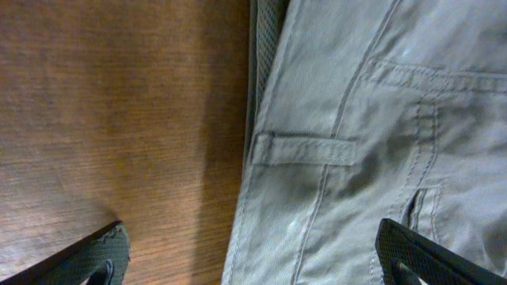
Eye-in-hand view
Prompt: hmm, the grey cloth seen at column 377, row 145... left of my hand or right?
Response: right

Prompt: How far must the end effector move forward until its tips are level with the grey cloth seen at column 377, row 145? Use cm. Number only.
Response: 4.9

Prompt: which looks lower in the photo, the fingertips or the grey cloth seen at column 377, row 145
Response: the fingertips

